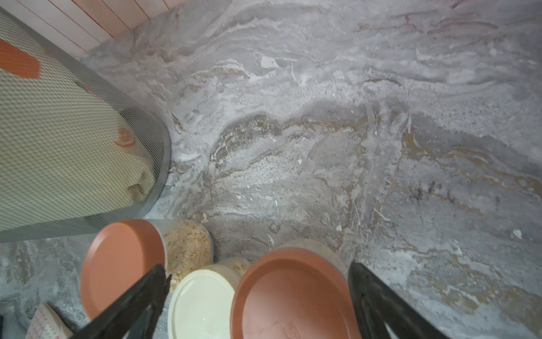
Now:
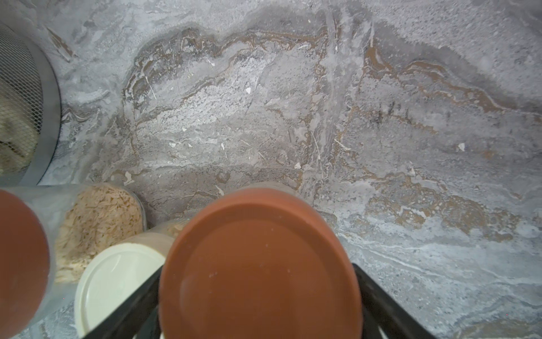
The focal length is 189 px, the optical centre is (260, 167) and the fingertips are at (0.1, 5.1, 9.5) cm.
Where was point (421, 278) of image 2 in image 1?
out of view
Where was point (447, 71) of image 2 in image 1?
[492, 158]
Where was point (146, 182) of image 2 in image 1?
[216, 223]
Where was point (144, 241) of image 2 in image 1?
[218, 271]
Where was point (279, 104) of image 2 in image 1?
[325, 174]
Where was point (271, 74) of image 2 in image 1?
[319, 150]
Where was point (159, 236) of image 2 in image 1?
[226, 269]
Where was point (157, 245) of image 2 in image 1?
[227, 276]
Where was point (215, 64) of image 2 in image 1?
[275, 140]
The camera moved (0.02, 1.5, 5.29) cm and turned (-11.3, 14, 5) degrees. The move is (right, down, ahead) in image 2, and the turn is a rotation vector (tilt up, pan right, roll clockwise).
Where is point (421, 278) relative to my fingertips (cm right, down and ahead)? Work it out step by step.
In image 1: out of view, so can't triangulate
Estimated depth ~ 16.9 cm
Right of the camera ~ 14.4 cm
Down from the camera ~ 9.3 cm
Offset = (right, down, depth) - fingertips = (14.4, 9.3, 16.9) - (0.1, 5.1, 9.5) = (14.3, 4.2, 7.4) cm
Between the fingers? no
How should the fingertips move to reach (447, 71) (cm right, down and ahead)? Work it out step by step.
In image 1: (492, 158)
Lens distortion: small
With the camera's turn undone = (492, 158) rotated by (11.3, -14, -5) degrees = (404, 111)
Shift in x = 404 - 447 = -43 px
Pixels from centre = 404 - 260 = 144 px
Depth = (focal length * move right - pixels from centre * move ahead) / shift = (189 * 0.02 - 144 * 5.29) / (-43) = (3.78 - 761.76) / (-43) = -757.98 / (-43) = 17.6 cm
Right of the camera ~ 17.5 cm
Down from the camera ~ -8.3 cm
Offset = (right, down, depth) - fingertips = (17.5, -8.3, 17.6) - (0.1, 5.1, 9.5) = (17.4, -13.4, 8.1) cm
Between the fingers? no
